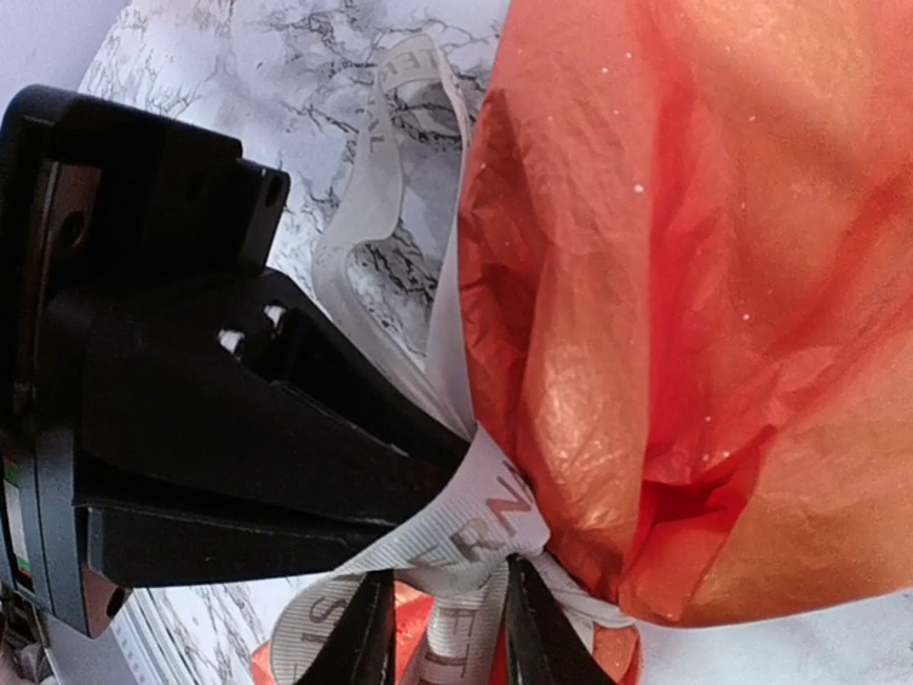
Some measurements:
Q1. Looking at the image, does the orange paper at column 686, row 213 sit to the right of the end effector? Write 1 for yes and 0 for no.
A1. 1

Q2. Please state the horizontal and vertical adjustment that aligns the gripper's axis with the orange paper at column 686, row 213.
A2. right 5.0 cm, up 7.1 cm

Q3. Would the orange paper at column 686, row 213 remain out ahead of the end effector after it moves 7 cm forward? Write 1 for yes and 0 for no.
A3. 0

